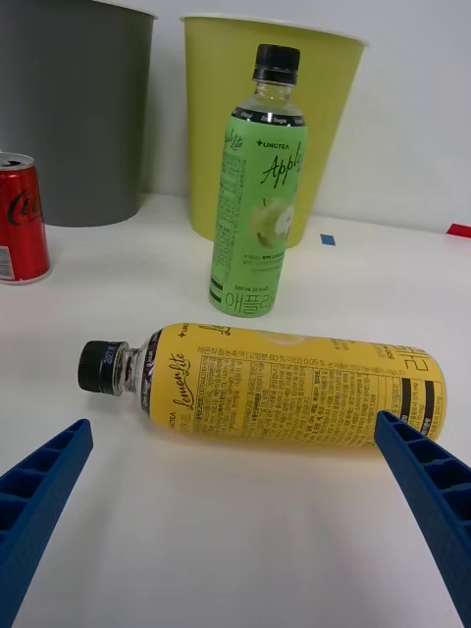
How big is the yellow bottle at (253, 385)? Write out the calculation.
Actual size ≈ 20.4 cm
Edge pixels: (79, 366), (444, 406)
Apparent size = sqrt((444 - 79)^2 + (406 - 366)^2) = 367 px
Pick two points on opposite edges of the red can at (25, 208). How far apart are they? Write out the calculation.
Actual size ≈ 11.2 cm
Edge pixels: (25, 155), (25, 282)
Apparent size = 282 - 155 = 127 px
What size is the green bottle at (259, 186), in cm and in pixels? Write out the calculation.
Actual size ≈ 20.6 cm
Edge pixels: (243, 316), (277, 46)
Apparent size = sqrt((277 - 243)^2 + (316 - 46)^2) = 272 px
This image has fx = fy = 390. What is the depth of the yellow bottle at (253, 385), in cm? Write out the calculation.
Depth = focal length * actual size / apparent size = 390 * 20.4 / 367 = 21.7 cm
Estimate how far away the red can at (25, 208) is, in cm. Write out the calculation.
Depth = focal length * actual size / apparent size = 390 * 11.2 / 127 = 34.4 cm
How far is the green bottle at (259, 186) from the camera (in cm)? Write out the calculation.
Depth = focal length * actual size / apparent size = 390 * 20.6 / 272 = 29.5 cm
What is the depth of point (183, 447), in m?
0.229
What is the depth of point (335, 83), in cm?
39.0
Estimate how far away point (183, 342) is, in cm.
21.0
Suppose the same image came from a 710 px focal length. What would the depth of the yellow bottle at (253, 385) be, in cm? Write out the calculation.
Depth = focal length * actual size / apparent size = 710 * 20.4 / 367 = 39.5 cm
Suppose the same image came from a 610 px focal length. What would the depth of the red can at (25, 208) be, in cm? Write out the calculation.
Depth = focal length * actual size / apparent size = 610 * 11.2 / 127 = 53.8 cm
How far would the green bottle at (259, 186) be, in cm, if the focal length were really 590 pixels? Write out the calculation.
Depth = focal length * actual size / apparent size = 590 * 20.6 / 272 = 44.7 cm
